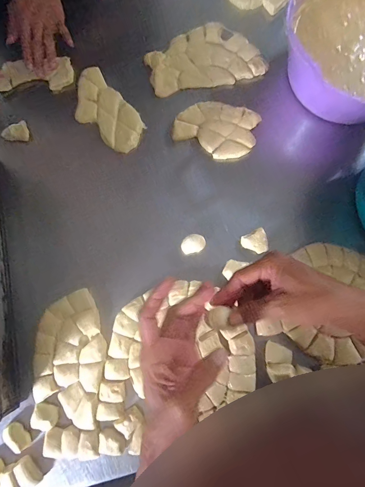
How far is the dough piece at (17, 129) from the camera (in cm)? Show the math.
Edges: (1, 133), (30, 134)
Real size: about 5.6 cm
Apparent size = sqrt((30 - 1)^2 + (134 - 133)^2) = 29 px
Focal length: about 300 px
Depth = focal length * real size / apparent size = 300 * 5.6 / 29 = 57.9 cm
